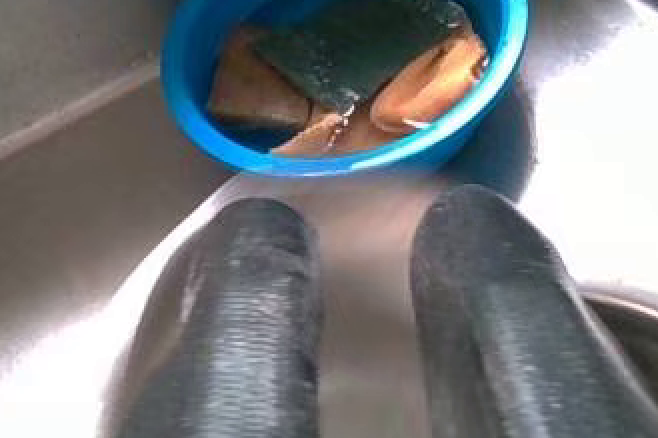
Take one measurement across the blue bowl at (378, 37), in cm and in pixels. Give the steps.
Actual size ≈ 15.2 cm
Opposite edges: (164, 51), (526, 28)
Size in pixels = √((526 − 164)² + (51 − 28)²) = 363 px
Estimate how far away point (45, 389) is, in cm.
32.0
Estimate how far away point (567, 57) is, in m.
0.347
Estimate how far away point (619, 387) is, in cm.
6.1
